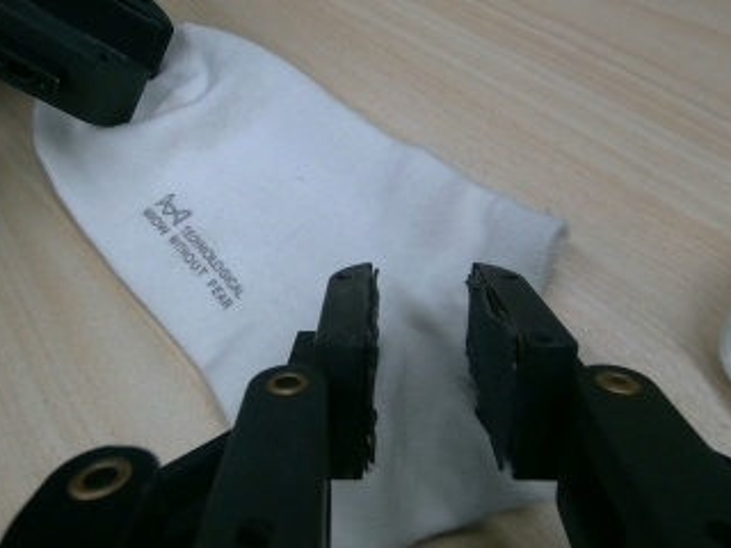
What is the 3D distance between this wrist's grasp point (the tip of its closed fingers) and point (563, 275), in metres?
0.037

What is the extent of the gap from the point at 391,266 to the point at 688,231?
0.245 ft

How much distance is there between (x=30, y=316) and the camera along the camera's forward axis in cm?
13.7

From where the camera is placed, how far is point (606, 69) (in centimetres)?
14.7

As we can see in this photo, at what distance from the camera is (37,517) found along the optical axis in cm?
5.1

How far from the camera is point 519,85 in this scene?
0.489 ft

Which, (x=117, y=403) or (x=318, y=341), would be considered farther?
(x=117, y=403)

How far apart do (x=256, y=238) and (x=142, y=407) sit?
2.00 inches

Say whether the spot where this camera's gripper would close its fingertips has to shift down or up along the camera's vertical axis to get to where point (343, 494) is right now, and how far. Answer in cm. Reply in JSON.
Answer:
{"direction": "down", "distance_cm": 3.4}

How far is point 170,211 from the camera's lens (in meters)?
0.144

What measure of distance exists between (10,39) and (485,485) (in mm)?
157

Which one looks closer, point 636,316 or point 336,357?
point 336,357

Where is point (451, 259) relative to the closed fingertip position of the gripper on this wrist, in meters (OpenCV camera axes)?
(0.007, -0.010, -0.004)

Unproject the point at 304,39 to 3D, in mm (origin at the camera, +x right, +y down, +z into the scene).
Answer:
(-21, -81, 172)

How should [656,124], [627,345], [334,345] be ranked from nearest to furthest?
1. [334,345]
2. [627,345]
3. [656,124]

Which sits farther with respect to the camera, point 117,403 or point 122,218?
point 122,218

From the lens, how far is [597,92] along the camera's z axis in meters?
0.144

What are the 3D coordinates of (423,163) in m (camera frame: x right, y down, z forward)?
(0.016, -0.030, 0.135)

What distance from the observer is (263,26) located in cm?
17.9

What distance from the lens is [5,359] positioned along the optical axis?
13.1 centimetres

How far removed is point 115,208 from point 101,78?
36 mm

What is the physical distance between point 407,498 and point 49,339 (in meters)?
0.101

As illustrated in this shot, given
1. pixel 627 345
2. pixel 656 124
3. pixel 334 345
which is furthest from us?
pixel 656 124

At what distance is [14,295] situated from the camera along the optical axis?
14.0 cm

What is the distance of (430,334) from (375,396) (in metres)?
0.016

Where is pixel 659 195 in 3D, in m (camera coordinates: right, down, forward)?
(0.076, -0.020, 0.126)

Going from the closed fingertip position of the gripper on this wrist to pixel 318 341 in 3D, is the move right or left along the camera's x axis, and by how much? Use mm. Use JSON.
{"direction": "left", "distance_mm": 18}
